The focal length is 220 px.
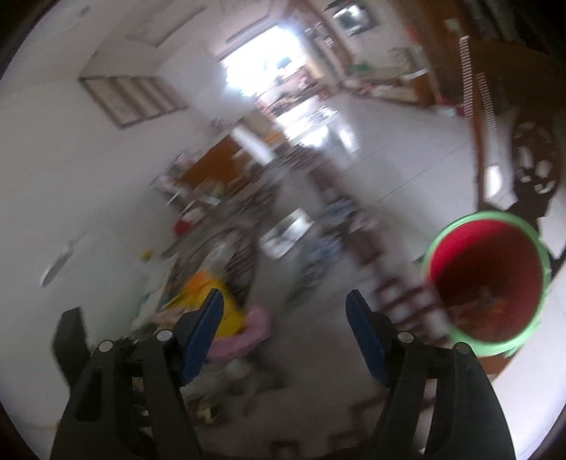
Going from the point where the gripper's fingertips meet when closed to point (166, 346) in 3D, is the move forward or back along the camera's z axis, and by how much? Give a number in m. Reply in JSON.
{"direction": "back", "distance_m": 0.061}

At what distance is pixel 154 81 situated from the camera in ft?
5.851

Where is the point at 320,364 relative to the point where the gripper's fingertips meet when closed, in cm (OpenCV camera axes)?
(4.5, 11.6, 10.1)

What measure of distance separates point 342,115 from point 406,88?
3.616ft

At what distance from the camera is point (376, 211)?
330 mm

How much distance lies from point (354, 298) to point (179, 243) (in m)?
0.902

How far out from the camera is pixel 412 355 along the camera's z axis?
0.061 metres

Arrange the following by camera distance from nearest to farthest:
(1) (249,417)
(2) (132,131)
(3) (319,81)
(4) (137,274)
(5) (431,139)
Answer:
(1) (249,417), (4) (137,274), (2) (132,131), (5) (431,139), (3) (319,81)

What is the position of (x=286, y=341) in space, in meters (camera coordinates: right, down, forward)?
(0.005, 0.143, 0.283)

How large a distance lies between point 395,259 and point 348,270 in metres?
0.069

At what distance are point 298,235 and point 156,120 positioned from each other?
1940 millimetres

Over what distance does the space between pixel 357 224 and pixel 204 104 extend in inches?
130.46

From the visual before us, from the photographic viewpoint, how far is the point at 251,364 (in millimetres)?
288

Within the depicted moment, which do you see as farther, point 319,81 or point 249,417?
point 319,81

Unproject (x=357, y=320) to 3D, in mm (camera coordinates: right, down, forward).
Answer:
(36, 39, 95)

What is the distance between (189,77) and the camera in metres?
2.301

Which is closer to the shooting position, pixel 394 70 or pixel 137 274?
pixel 137 274

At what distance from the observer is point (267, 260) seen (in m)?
0.425

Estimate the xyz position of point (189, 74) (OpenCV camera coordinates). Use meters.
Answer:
(-1.357, -2.404, 2.277)

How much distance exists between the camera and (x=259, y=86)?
3552 mm

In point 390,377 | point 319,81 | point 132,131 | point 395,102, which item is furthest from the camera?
point 319,81

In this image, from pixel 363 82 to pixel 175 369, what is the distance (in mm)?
3442

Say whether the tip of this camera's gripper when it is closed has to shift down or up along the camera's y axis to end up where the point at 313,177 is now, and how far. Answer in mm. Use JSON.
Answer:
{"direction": "up", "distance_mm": 188}

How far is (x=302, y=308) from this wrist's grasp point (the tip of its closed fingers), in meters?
0.188

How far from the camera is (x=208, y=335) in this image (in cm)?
9.2

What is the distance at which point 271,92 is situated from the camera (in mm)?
3672

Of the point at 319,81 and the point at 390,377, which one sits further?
the point at 319,81
